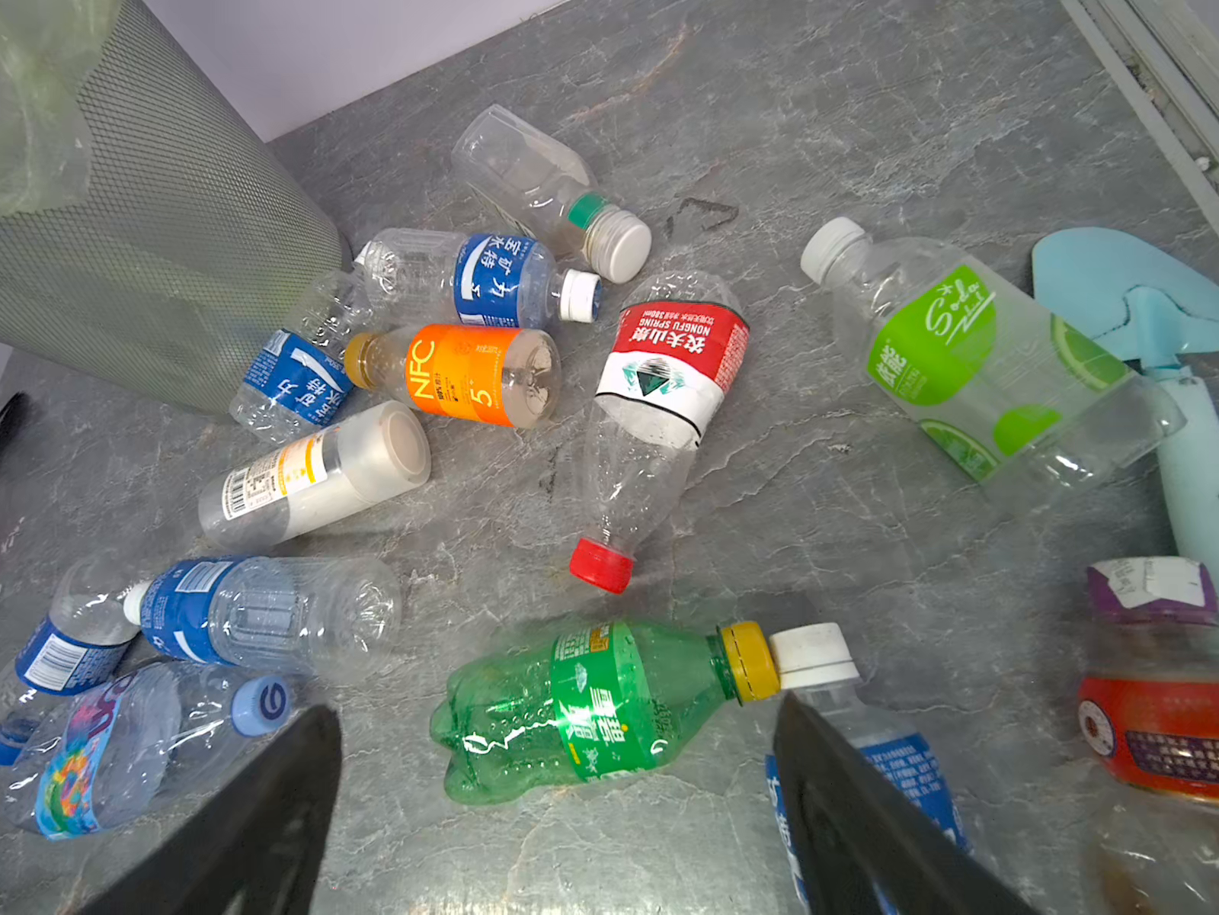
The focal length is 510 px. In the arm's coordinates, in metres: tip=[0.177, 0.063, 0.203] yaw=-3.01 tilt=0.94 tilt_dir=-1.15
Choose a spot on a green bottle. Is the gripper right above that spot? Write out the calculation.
Green bottle: pixel (587, 707)
Spot straight below the gripper: (673, 703)
Gap right in the picture ≈ -0.034 m
Gap up in the picture ≈ -0.001 m
Picture right, in the arm's axes = (cos(yaw), sin(yaw)) = (cos(-3.01), sin(-3.01)) = (-0.991, -0.131)
Picture up, in the arm's axes = (-sin(yaw), cos(yaw)) = (0.131, -0.991)
Move = gap right × picture right + gap up × picture up = -0.034 × (-0.991, -0.131) + (-0.001) × (0.131, -0.991) = (0.034, 0.005) m
Goal = tip + move = (0.177, 0.063) + (0.034, 0.005) = (0.211, 0.068) m
Distance to move = √(0.034² + 0.005²) = 0.034 m
Lined up (within 0.02 m)? 0.034 ≥ 0.02, so no
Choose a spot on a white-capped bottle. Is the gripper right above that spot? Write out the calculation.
White-capped bottle: pixel (353, 465)
Spot straight below the gripper: (673, 703)
Gap right in the picture ≈ -0.185 m
Gap up in the picture ≈ 0.124 m
Picture right, in the arm's axes = (cos(yaw), sin(yaw)) = (cos(-3.01), sin(-3.01)) = (-0.991, -0.131)
Picture up, in the arm's axes = (-sin(yaw), cos(yaw)) = (0.131, -0.991)
Move = gap right × picture right + gap up × picture up = -0.185 × (-0.991, -0.131) + 0.124 × (0.131, -0.991) = (0.200, -0.099) m
Goal = tip + move = (0.177, 0.063) + (0.200, -0.099) = (0.377, -0.036) m
Distance to move = √(0.200² + (-0.099)²) = 0.223 m
Lined up (within 0.02 m)? 0.223 ≥ 0.02, so no
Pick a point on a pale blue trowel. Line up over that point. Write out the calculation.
Pale blue trowel: pixel (1110, 284)
Spot straight below the gripper: (673, 703)
Gap right in the picture ≈ 0.214 m
Gap up in the picture ≈ 0.166 m
Picture right, in the arm's axes = (cos(yaw), sin(yaw)) = (cos(-3.01), sin(-3.01)) = (-0.991, -0.131)
Picture up, in the arm's axes = (-sin(yaw), cos(yaw)) = (0.131, -0.991)
Move = gap right × picture right + gap up × picture up = 0.214 × (-0.991, -0.131) + 0.166 × (0.131, -0.991) = (-0.190, -0.193) m
Goal = tip + move = (0.177, 0.063) + (-0.190, -0.193) = (-0.013, -0.130) m
Distance to move = √((-0.190)² + (-0.193)²) = 0.271 m
Lined up to begin with (within 0.02 m)? 0.271 ≥ 0.02, so no
